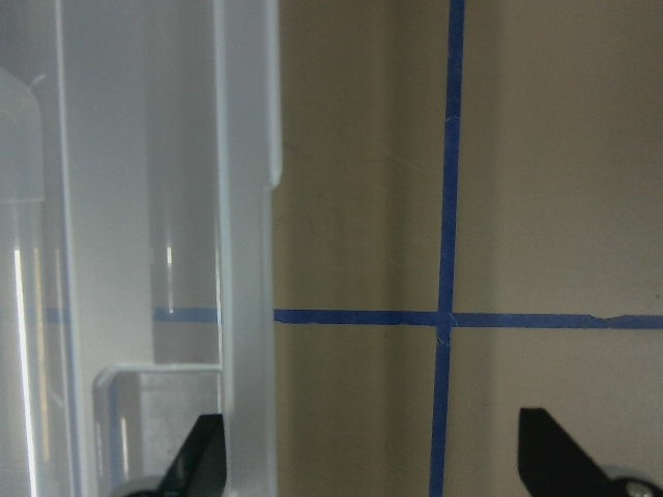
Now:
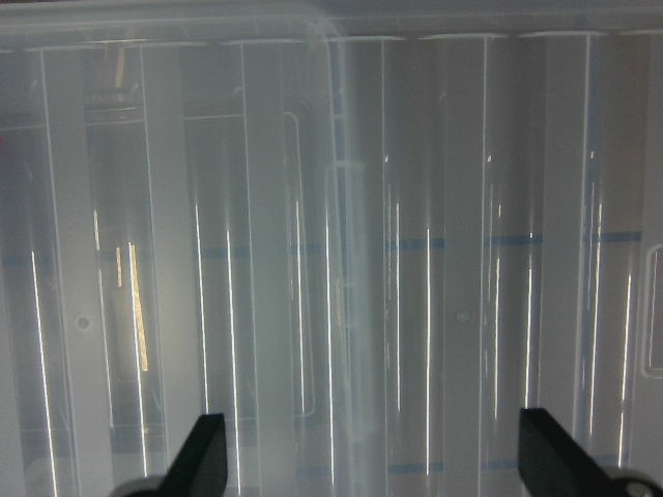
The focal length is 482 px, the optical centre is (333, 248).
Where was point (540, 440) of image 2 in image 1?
on the gripper
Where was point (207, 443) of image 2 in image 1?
on the gripper
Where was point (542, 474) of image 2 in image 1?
on the gripper
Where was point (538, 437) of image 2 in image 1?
on the gripper
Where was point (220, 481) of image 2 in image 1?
on the gripper
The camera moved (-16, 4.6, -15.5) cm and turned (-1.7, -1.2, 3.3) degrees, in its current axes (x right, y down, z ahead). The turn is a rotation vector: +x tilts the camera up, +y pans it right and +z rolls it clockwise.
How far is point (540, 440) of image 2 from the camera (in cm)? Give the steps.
Match in image 1: it moves with the camera, so can't triangulate
Depth by eye ≈ 12.9 cm
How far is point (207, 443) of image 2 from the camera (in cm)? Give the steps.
Match in image 1: it moves with the camera, so can't triangulate
Depth by eye ≈ 12.6 cm
